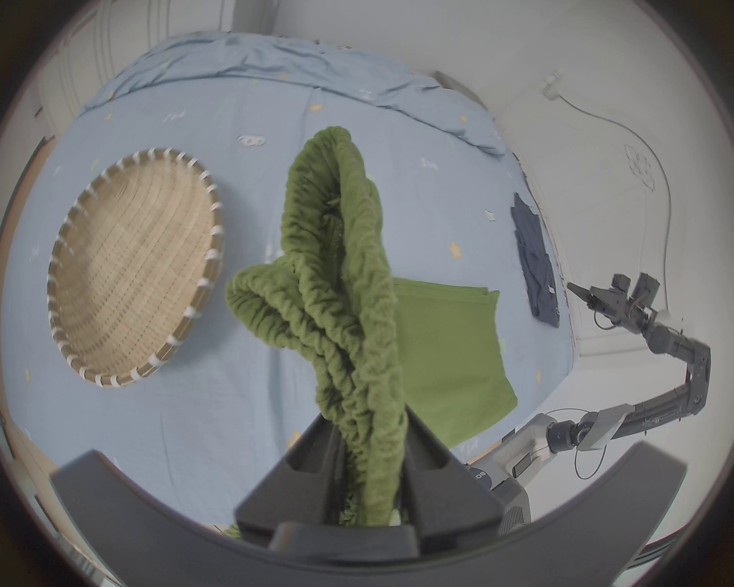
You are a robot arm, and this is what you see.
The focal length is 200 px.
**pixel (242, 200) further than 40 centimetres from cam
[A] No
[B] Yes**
A

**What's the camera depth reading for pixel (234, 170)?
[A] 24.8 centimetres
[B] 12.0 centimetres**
A

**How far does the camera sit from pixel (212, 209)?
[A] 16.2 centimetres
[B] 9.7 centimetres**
A

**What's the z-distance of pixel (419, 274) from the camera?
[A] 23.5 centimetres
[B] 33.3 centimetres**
B

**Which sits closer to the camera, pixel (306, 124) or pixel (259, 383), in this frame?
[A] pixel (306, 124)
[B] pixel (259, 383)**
B

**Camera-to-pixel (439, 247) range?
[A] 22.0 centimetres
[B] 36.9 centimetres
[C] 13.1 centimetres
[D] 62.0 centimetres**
B

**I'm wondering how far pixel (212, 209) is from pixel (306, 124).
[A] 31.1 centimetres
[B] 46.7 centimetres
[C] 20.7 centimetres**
A

